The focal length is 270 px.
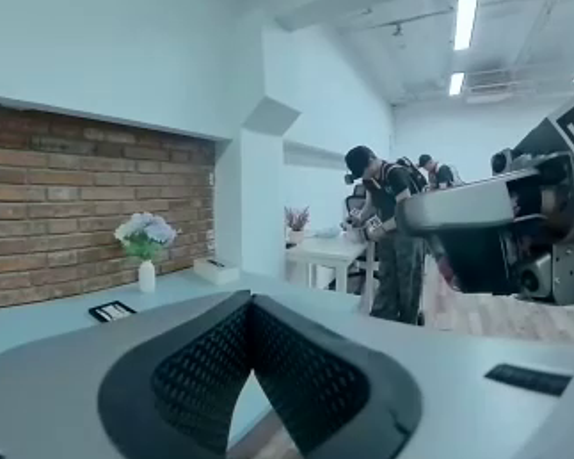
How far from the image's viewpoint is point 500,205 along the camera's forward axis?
16.1 centimetres

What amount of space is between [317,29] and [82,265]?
2.751 metres

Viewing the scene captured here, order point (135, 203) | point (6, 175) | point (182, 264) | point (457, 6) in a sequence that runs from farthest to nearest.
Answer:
point (457, 6) → point (182, 264) → point (135, 203) → point (6, 175)

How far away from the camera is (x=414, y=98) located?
511.9cm

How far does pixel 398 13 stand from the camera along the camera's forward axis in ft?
7.750

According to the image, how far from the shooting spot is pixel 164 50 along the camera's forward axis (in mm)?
855

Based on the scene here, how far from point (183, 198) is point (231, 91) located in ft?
1.979

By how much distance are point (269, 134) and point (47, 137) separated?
1.125 metres

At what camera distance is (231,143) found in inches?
51.36

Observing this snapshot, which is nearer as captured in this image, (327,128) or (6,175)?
(6,175)

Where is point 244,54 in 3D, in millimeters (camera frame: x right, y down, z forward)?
(-207, -887, 1162)

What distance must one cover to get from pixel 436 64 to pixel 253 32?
166.63 inches

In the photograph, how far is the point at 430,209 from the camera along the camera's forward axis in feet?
0.595

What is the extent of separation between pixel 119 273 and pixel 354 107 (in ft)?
10.495

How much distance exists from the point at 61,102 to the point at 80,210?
0.401 meters

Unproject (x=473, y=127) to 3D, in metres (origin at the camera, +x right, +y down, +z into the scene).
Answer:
(3.997, -1.909, 4.867)

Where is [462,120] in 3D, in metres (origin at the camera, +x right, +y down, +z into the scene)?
(3.796, -2.085, 4.912)

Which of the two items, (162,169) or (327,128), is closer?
(162,169)

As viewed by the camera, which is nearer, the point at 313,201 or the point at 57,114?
the point at 57,114

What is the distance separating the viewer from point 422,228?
0.187 m

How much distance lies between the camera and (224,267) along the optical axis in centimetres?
117.6

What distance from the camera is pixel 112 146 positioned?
0.883 metres

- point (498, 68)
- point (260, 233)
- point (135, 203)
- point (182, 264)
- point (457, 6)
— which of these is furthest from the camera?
point (498, 68)
